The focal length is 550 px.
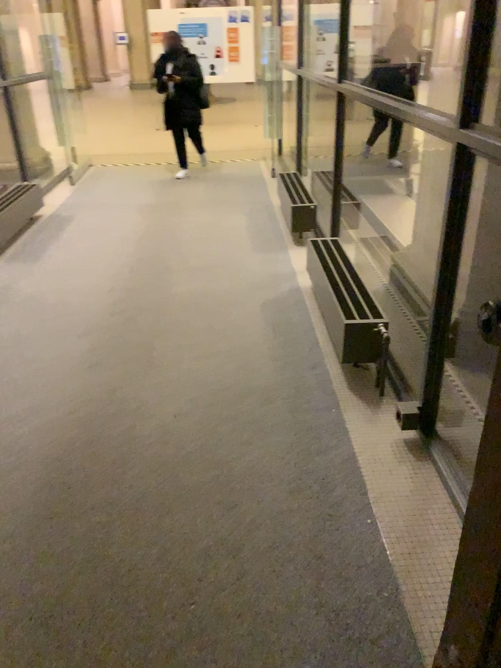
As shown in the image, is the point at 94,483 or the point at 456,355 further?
the point at 456,355

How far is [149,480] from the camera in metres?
2.01

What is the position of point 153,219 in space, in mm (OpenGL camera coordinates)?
(-849, 957, -4934)

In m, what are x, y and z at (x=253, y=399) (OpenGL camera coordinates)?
(0.02, -0.32, -2.44)

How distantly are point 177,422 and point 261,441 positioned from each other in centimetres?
37

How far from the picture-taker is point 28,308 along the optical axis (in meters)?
3.41

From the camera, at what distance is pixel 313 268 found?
3.00m

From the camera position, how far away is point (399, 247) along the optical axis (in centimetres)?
351

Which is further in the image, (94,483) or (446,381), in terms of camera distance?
(446,381)

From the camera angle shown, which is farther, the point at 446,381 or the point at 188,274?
the point at 188,274

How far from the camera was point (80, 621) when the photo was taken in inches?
60.1

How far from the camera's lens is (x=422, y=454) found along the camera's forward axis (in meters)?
2.08

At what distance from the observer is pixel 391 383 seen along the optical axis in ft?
8.21

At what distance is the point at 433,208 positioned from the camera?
281 cm

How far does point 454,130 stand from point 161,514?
1.55 m

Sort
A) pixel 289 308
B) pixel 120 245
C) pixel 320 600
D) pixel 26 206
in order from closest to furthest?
pixel 320 600 → pixel 289 308 → pixel 120 245 → pixel 26 206

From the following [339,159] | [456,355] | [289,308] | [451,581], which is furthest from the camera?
[339,159]

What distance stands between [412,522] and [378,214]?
3.26 metres

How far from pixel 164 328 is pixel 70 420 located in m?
0.88

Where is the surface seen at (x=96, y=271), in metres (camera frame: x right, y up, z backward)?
(-1.07, 0.39, -3.90)

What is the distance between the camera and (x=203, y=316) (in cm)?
322

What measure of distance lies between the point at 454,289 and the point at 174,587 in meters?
1.30

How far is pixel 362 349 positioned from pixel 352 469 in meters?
0.64
